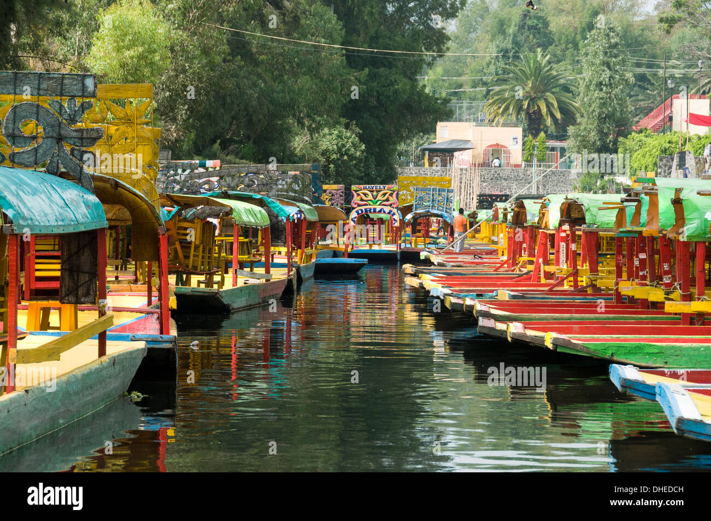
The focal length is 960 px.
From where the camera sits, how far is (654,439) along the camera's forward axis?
30.8 ft

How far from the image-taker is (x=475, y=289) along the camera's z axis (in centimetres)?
1964

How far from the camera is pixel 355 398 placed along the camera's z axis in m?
11.4

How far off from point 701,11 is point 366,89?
18893 mm

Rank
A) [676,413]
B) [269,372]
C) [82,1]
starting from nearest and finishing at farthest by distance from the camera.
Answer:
[676,413], [269,372], [82,1]

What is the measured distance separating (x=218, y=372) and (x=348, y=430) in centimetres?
379

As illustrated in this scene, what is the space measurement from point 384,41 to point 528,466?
1929 inches

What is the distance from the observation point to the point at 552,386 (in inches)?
479

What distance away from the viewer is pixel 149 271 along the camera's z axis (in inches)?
554

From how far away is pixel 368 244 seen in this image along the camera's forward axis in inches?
1704

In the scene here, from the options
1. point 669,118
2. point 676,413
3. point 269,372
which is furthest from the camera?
point 669,118

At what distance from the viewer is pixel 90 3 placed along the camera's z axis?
1220 inches

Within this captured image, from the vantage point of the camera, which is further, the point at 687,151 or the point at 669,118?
the point at 669,118

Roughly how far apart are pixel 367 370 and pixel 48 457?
5.86 metres

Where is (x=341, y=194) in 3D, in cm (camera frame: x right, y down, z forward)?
(-67, -305, 4406)

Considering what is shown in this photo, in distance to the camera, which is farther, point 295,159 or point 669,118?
point 669,118

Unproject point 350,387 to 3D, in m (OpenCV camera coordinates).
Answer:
(-0.06, 1.61, 12.12)

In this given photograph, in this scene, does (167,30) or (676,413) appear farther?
(167,30)

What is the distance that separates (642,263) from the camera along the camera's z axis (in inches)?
598

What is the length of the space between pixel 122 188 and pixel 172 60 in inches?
920

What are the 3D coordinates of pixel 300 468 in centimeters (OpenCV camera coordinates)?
(-47, 179, 823)

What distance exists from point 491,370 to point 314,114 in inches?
1212

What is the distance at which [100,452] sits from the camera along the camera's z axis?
853 cm
